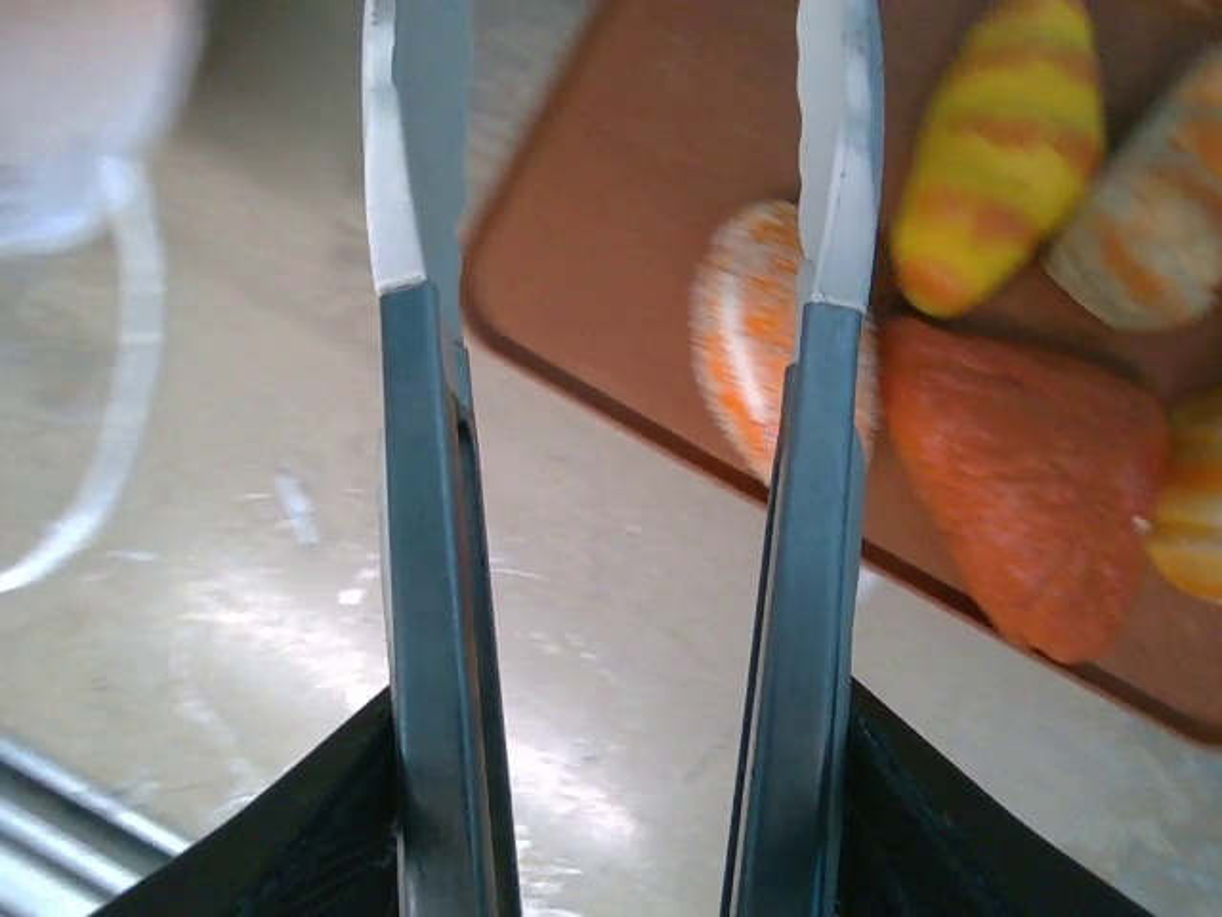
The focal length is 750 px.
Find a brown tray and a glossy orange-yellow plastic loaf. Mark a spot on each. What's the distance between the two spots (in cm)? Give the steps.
Brown tray: pixel (663, 132), depth ≈ 30.8 cm
Glossy orange-yellow plastic loaf: pixel (1007, 161), depth ≈ 26.2 cm
Gap in the image plane ≈ 12.2 cm
Depth gap = 30.8 - 26.2 = 4.6 cm
Total distance = √(gap in the image plane² + depth gap²) = √(12.2² + 4.6²) = 13.0 cm
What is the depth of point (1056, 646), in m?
0.277
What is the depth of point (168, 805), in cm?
32.3
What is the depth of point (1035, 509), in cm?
25.7
